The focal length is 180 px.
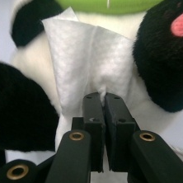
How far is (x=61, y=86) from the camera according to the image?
0.379 feet

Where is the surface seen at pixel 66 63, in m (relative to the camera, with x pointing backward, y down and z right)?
(-0.109, -0.017, -0.015)

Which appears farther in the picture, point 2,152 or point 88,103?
point 2,152

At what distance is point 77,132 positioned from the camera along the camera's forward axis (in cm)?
7.1

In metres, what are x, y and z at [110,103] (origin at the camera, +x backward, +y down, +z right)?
(-0.093, 0.006, 0.010)

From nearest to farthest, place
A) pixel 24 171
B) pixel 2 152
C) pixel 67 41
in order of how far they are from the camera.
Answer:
pixel 24 171 → pixel 67 41 → pixel 2 152

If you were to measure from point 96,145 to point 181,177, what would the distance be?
0.035 m

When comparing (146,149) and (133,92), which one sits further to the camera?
(133,92)

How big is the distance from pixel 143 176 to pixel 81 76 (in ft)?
0.234

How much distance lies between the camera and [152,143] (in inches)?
2.53

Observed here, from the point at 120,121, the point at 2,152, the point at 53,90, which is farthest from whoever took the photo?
the point at 2,152

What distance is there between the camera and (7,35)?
255 mm

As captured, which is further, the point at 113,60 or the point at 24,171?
the point at 113,60

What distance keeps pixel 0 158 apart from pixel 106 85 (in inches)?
9.00

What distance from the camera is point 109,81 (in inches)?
4.74

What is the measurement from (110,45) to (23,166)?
0.086 m

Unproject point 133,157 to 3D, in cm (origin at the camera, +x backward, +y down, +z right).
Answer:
(-6.9, 2.6, 1.6)

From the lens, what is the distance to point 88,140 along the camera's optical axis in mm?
66

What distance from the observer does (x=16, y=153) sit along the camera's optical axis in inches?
6.42

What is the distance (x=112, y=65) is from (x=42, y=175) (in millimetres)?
79

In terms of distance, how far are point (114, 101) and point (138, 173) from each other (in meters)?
0.039

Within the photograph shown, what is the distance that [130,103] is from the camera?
0.125 metres

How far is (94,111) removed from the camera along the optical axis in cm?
8.4
